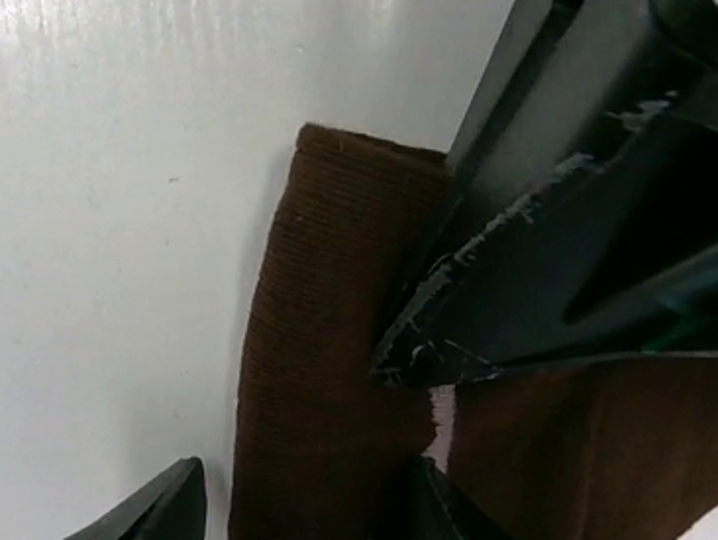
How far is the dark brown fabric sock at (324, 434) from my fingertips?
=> 1.5cm
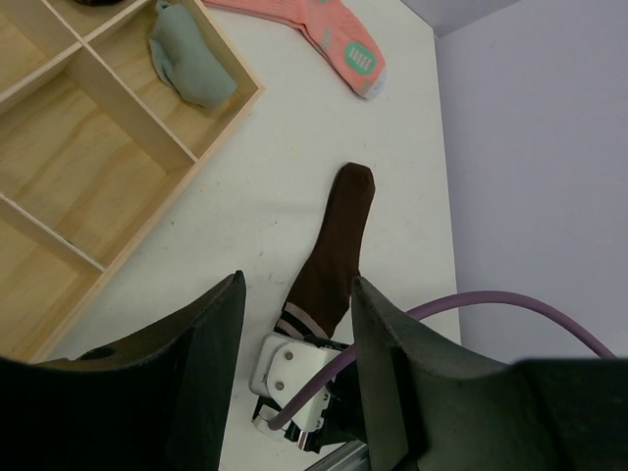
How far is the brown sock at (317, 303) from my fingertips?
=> 31.4cm
